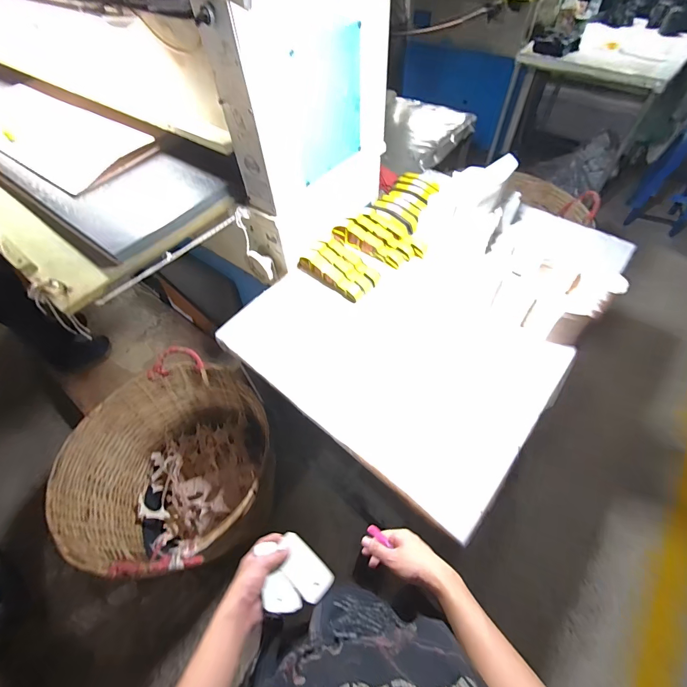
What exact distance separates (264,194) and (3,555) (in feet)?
5.892

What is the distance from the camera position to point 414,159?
1.506m

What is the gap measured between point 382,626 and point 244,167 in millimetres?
919

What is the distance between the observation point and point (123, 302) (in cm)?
188.4

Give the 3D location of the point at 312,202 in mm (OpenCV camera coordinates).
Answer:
(-84, -386, 932)

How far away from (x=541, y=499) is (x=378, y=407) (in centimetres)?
88.6

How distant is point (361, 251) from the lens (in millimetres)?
995

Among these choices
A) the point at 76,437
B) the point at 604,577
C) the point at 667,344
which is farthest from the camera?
the point at 667,344

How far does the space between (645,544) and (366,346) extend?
1.372m

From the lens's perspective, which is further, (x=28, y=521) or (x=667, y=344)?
(x=667, y=344)

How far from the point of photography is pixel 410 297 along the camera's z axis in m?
0.925

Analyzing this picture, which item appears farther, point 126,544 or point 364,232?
point 126,544

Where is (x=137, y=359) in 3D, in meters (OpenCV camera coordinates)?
(-1.050, 0.082, 1.734)

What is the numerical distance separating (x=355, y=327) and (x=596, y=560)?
1.302 metres

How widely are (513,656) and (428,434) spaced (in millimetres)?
434

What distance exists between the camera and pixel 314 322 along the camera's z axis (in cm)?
91.7

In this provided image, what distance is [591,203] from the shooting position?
1.604 meters

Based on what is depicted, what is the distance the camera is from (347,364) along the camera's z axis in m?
0.896

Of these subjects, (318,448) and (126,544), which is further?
(318,448)

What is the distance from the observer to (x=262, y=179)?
2.554 feet

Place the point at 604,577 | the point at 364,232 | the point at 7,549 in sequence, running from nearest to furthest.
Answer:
1. the point at 364,232
2. the point at 604,577
3. the point at 7,549

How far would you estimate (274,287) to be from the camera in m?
0.950

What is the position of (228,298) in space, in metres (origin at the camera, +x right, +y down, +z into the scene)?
(-0.467, -0.184, 1.384)
